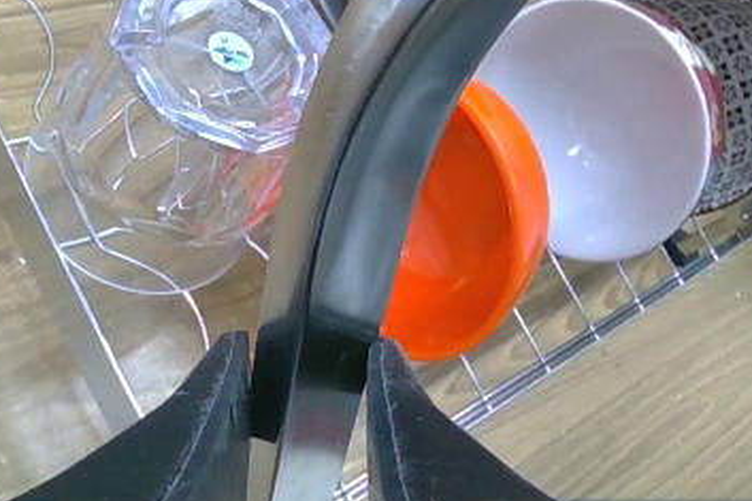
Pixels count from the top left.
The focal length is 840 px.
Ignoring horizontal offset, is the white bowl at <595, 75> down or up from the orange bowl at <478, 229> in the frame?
Up
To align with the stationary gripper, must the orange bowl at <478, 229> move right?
No
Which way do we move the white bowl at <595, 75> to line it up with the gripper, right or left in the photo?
Left
